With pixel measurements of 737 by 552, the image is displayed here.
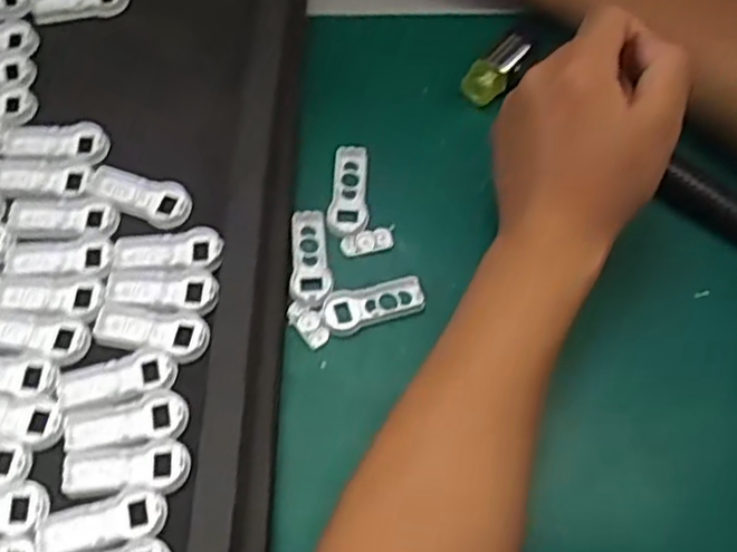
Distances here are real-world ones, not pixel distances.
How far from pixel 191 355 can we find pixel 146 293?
0.142ft

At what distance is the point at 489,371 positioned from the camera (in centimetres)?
35.8

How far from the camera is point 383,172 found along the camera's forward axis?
1.482ft

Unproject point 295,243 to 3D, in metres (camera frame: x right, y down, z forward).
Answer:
(-0.042, -0.019, 0.436)

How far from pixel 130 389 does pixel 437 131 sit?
237mm

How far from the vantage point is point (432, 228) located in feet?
1.422

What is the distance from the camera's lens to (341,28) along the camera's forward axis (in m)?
0.504

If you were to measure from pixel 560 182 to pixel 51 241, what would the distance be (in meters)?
0.261

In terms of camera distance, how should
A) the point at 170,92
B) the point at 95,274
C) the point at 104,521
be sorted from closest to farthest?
the point at 104,521 < the point at 95,274 < the point at 170,92

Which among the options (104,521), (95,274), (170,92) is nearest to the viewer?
(104,521)

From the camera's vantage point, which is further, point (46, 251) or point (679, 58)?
point (46, 251)

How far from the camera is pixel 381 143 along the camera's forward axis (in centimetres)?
46.5

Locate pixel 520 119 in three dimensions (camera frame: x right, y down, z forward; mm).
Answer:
(73, -75, 363)

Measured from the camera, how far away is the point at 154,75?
448 mm

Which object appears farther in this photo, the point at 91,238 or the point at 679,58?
the point at 91,238

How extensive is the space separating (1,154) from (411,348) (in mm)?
250

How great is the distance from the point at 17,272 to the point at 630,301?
0.330 meters

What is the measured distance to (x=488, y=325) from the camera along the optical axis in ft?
1.204

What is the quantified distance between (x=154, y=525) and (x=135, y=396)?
6.0 centimetres

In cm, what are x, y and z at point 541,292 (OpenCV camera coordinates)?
(8.2, 0.8, 36.1)

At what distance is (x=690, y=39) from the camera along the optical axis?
43.6cm

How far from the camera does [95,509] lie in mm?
341
